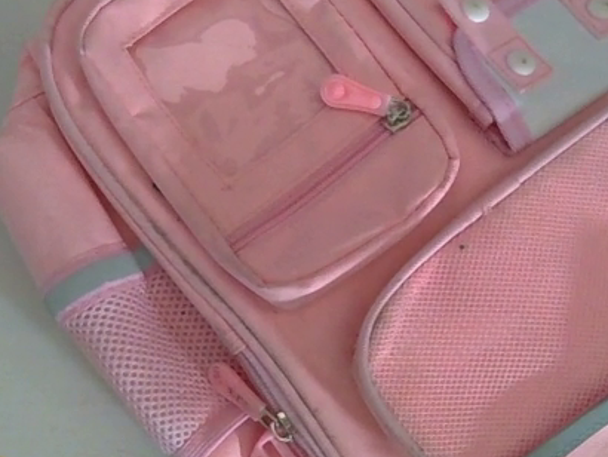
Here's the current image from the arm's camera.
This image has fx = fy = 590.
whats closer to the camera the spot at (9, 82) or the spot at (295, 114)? the spot at (295, 114)
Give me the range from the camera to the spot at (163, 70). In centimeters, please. 25.1 centimeters
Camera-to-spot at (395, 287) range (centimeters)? 22.3 centimeters
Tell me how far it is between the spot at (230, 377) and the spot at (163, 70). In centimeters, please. 13.2 centimeters
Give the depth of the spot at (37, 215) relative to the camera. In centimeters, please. 23.5 centimeters
